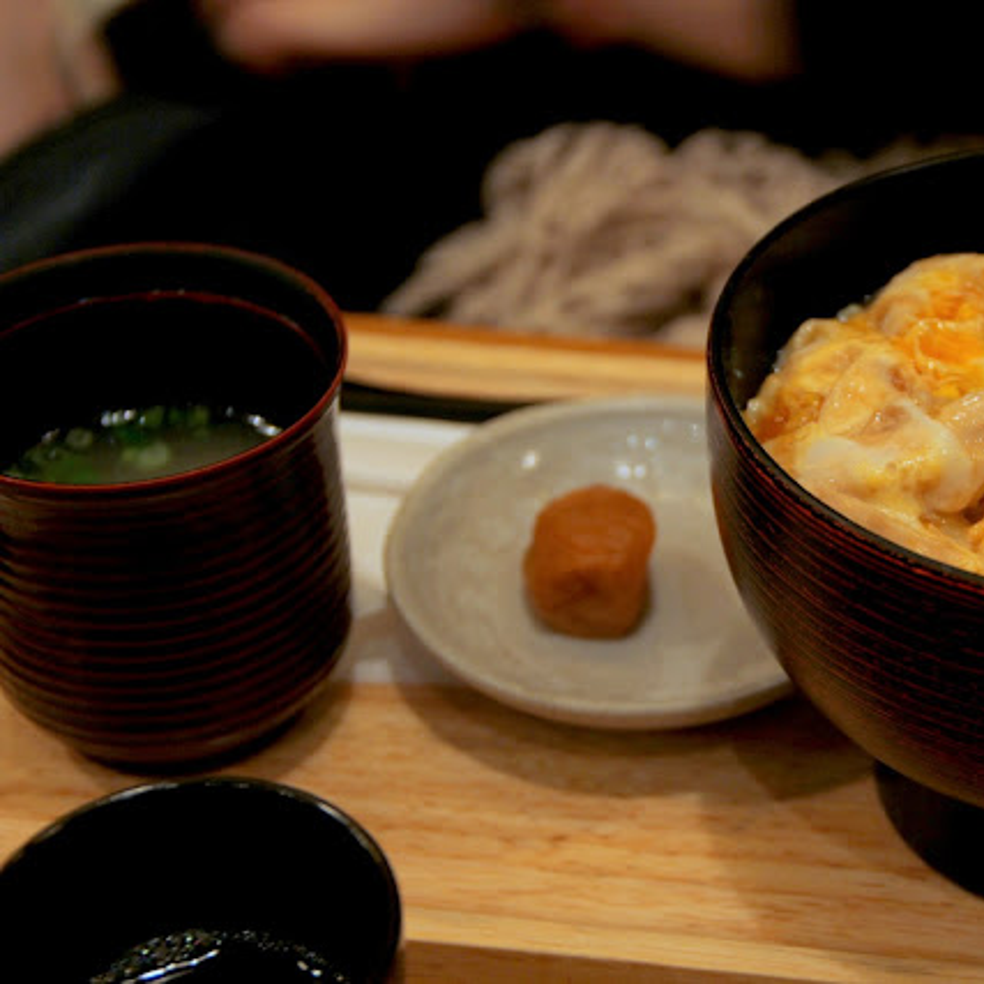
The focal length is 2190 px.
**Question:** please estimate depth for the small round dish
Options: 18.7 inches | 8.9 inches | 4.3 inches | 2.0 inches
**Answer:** 18.7 inches

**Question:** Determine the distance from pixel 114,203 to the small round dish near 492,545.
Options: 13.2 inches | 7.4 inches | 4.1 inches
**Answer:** 7.4 inches

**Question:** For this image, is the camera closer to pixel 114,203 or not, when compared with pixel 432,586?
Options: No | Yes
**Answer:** No

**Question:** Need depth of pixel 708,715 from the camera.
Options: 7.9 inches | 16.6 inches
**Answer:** 16.6 inches

